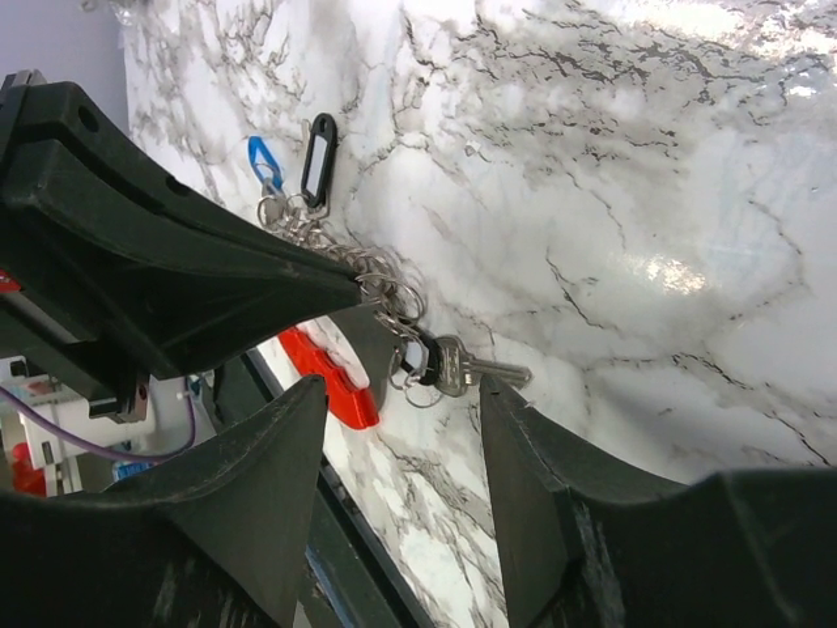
Does aligning the hand with the silver key involve moving right? Reply YES or NO.
YES
Would the hand remain short of the silver key following a 3 inches forward move along its axis? Reply YES or NO.
NO
